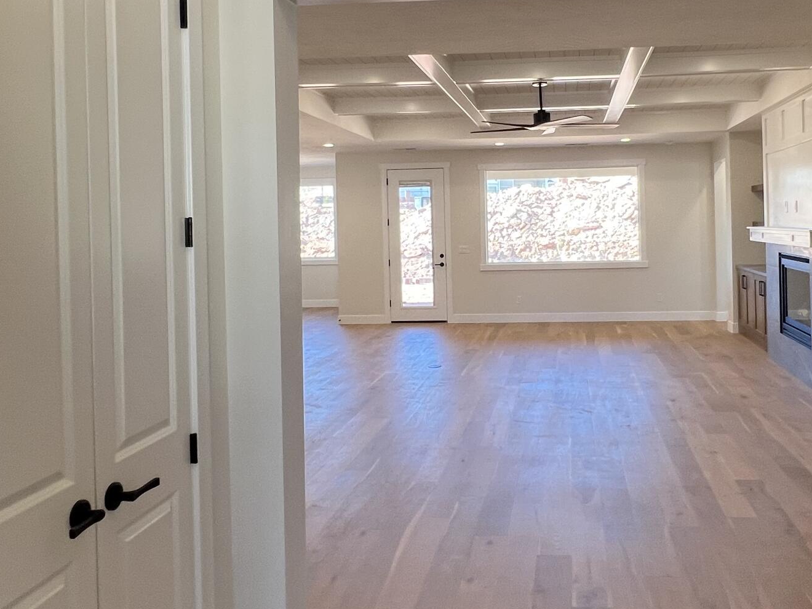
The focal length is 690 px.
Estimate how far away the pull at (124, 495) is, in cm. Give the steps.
Edge pixels: (103, 503), (159, 478)
Physical size ≈ 16.1 cm
Apparent size = sqrt((159 - 103)^2 + (503 - 478)^2) = 61 px
Depth = focal length * physical size / apparent size = 690 * 16.1 / 61 = 182.1 cm
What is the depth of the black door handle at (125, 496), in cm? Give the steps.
Edge pixels: (103, 504), (160, 479)
Physical size ≈ 16.3 cm
Apparent size = sqrt((160 - 103)^2 + (504 - 479)^2) = 62 px
Depth = focal length * physical size / apparent size = 690 * 16.3 / 62 = 181.4 cm
